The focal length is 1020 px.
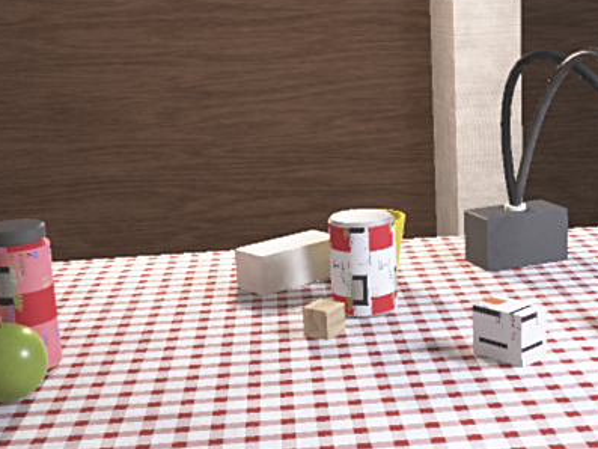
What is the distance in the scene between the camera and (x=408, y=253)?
139.5 cm

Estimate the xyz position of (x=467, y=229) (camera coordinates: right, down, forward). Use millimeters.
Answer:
(221, 7, 1321)

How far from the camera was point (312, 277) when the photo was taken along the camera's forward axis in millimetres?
1285

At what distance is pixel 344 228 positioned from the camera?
3.649 feet

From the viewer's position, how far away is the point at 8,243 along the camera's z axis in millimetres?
988

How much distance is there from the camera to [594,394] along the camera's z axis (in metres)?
0.887

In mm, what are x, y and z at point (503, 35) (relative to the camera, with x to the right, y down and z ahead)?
(536, -495, 2636)

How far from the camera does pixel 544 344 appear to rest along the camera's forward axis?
976 mm

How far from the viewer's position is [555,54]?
1179mm

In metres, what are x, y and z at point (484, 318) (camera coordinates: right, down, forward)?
(0.180, 0.092, 0.984)

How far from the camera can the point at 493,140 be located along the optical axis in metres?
2.696

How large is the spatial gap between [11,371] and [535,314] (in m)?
0.486

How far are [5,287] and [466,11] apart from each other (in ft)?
6.162

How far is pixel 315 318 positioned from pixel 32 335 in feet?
0.946

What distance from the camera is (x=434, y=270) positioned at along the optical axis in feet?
4.285
